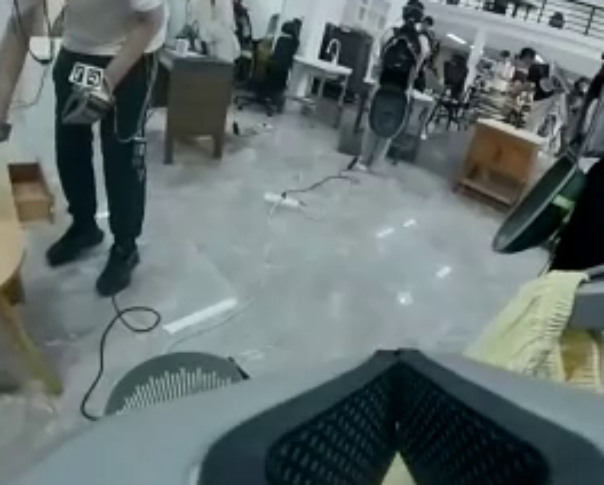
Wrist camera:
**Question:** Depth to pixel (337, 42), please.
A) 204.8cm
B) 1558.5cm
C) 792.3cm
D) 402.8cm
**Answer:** D

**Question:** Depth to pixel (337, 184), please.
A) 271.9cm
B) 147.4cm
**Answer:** A

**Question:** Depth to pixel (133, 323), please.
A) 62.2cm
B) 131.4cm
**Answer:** B

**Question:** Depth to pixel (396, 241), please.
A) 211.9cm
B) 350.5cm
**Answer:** A

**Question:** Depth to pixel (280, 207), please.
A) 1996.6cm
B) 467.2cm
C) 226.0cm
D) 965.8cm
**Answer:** C

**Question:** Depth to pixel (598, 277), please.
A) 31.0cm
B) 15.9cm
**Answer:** B

